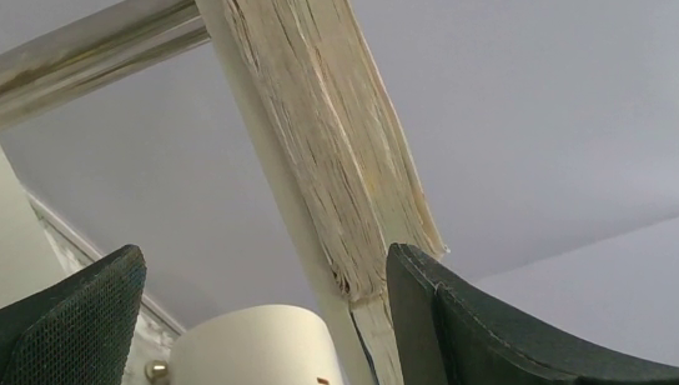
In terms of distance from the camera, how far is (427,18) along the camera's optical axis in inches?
22.10

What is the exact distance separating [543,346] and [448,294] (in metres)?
0.027

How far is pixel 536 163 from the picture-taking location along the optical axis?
0.776 m

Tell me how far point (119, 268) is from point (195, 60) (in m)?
0.466

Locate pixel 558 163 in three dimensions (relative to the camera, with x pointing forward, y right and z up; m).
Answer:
(0.787, 0.304, 0.041)

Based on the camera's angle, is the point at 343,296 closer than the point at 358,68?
No

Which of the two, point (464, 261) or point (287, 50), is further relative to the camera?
point (464, 261)

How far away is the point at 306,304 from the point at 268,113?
0.698 m

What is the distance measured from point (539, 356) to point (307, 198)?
227 mm

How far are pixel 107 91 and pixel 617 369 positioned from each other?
0.577 metres

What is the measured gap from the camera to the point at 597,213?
0.905m

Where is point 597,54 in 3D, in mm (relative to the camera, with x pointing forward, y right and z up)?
(644, 293, 158)

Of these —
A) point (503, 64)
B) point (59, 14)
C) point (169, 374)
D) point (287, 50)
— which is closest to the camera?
point (287, 50)

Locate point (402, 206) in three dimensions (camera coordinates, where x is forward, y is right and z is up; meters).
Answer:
(0.314, 0.035, -0.008)

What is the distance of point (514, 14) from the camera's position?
580 mm

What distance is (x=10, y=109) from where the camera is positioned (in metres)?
0.453

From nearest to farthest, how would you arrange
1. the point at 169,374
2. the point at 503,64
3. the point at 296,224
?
the point at 296,224
the point at 503,64
the point at 169,374

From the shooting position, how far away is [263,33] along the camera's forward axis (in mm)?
272

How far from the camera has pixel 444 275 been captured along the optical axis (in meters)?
0.119

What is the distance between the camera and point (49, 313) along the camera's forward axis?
0.294ft

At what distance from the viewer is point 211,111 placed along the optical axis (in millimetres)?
603

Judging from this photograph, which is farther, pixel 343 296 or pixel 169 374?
pixel 169 374

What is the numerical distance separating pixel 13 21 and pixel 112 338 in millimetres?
475
